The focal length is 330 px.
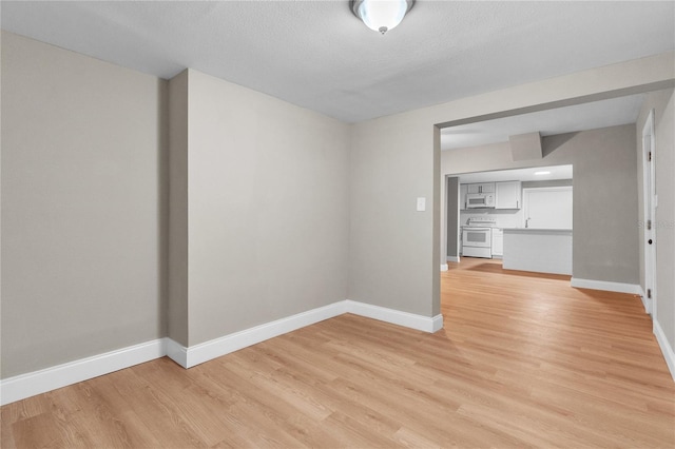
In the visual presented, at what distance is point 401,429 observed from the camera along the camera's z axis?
1.73m

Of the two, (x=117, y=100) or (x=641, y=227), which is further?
(x=641, y=227)

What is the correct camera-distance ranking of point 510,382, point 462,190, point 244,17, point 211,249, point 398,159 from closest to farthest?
point 244,17, point 510,382, point 211,249, point 398,159, point 462,190

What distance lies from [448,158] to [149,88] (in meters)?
5.38

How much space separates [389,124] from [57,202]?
2990 mm

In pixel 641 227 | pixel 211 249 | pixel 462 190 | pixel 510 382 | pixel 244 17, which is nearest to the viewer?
pixel 244 17

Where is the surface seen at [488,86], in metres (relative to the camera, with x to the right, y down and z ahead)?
(1.31, -1.19, 2.85)

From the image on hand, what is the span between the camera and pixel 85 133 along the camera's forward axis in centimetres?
229

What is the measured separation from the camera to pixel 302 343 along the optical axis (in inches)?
117

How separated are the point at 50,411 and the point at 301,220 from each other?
2.29 meters

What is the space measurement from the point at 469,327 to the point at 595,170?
3532 mm

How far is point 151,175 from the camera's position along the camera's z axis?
2.62 metres

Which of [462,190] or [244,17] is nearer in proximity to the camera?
[244,17]

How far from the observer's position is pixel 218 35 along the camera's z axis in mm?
2061

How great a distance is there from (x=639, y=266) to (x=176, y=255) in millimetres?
5877

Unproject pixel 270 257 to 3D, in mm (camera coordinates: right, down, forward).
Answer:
(-633, 314, 3121)

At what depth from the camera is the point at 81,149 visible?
7.45 ft

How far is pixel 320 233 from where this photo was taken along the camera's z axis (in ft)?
12.0

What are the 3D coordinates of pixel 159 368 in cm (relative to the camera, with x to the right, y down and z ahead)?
(-132, 107, 245)

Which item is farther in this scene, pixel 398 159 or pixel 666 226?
pixel 398 159

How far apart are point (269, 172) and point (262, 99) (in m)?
0.66

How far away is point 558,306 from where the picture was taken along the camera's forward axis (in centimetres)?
414

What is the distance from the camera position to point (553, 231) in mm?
6477
